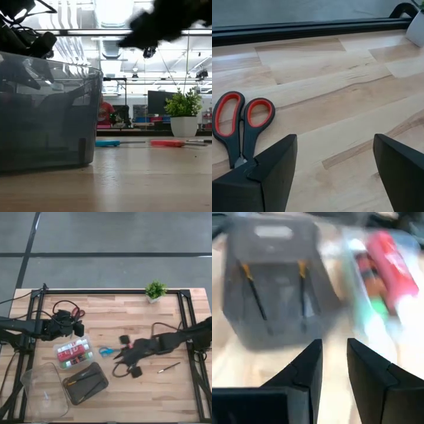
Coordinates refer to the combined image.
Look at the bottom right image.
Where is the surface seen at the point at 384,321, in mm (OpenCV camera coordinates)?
(93, 5, 264)

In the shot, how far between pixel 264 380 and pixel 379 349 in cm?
17.1

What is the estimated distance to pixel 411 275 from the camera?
27.6 centimetres

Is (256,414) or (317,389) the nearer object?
(256,414)

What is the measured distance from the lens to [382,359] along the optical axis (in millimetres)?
77

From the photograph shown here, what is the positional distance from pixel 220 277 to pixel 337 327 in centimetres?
21.0

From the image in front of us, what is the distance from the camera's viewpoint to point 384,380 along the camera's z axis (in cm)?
6.2

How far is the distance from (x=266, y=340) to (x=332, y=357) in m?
0.095

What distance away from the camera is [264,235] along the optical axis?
32.0 centimetres

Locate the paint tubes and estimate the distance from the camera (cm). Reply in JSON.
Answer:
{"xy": [392, 268], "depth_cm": 27.1}

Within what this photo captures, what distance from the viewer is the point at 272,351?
259 mm

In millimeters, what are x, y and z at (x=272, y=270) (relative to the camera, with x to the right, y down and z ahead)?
(-82, -86, 345)

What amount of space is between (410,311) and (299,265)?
0.215 meters

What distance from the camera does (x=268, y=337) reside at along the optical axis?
23.0 centimetres

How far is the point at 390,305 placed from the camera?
256 mm

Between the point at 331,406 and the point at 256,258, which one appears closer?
the point at 331,406

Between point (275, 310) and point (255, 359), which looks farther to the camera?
point (275, 310)

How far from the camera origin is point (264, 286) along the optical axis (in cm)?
32.0
